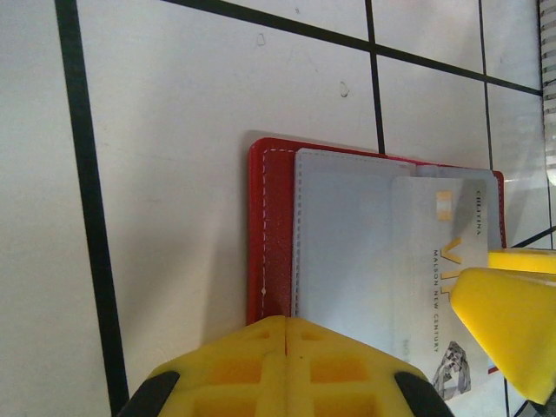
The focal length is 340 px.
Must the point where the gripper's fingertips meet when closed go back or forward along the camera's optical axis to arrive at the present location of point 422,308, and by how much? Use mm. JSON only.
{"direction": "forward", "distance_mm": 29}

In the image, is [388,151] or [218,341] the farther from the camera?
[388,151]

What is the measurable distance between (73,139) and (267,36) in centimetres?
6.0

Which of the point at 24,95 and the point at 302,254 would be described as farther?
the point at 302,254

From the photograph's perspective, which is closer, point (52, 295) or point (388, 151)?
point (52, 295)

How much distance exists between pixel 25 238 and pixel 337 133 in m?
0.090

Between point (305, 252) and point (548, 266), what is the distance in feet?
0.348

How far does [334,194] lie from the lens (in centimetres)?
10.3

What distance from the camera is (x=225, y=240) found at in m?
0.089

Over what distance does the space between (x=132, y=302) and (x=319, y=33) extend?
0.097 meters

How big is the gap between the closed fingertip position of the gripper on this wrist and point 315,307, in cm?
1.3

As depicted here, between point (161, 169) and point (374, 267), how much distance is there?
7.3 cm

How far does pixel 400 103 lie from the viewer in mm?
138

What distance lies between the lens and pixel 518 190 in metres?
0.214

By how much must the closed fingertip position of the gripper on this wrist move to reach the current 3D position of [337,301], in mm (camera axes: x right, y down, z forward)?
(17, -7, 9)

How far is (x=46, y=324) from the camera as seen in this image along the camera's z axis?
0.215 ft

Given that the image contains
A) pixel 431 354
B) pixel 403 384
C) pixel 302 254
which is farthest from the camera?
pixel 431 354

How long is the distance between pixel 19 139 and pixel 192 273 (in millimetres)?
44

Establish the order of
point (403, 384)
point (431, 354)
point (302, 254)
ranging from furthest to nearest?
point (431, 354)
point (302, 254)
point (403, 384)

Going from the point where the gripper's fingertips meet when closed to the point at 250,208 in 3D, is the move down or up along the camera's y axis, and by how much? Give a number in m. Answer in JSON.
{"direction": "up", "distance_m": 0.035}

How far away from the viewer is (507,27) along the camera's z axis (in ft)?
0.679

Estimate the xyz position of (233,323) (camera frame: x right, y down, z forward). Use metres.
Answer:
(-0.011, 0.030, 0.090)

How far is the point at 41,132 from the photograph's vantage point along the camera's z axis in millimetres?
65

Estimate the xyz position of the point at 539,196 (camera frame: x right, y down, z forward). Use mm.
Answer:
(185, -10, 239)

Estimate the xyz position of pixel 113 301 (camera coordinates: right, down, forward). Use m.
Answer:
(-0.035, 0.019, 0.073)

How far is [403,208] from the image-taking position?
4.68 inches

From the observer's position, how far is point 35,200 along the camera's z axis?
0.212 feet
